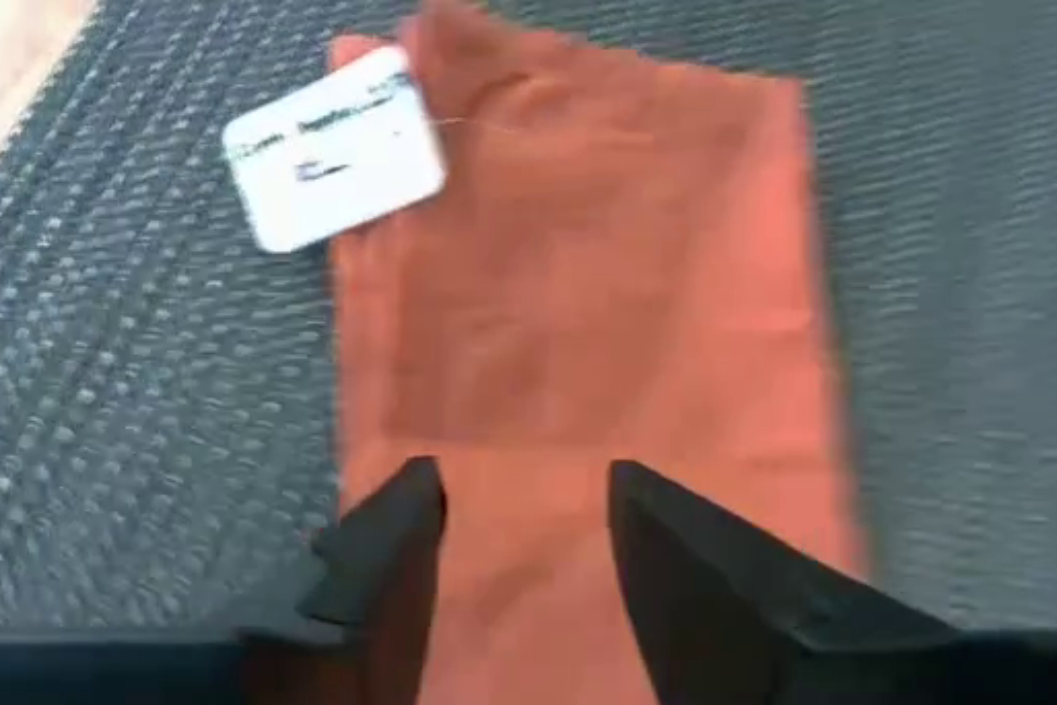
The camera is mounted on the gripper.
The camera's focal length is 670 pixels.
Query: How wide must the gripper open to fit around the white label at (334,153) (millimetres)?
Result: 52
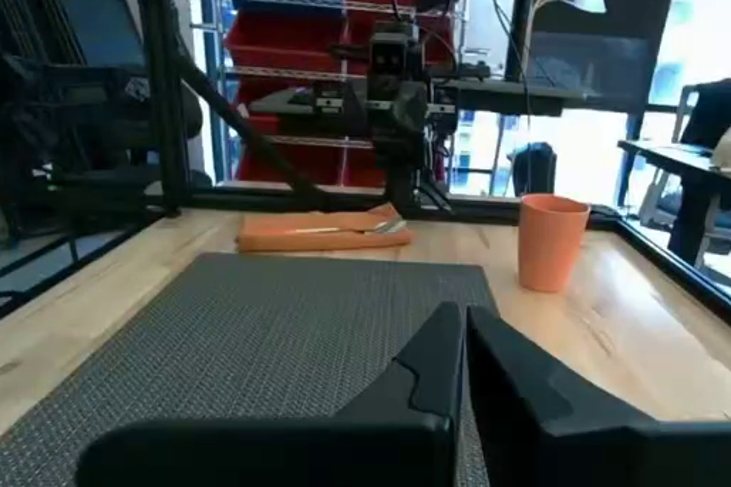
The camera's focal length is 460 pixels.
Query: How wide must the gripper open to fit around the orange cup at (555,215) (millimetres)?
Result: 69
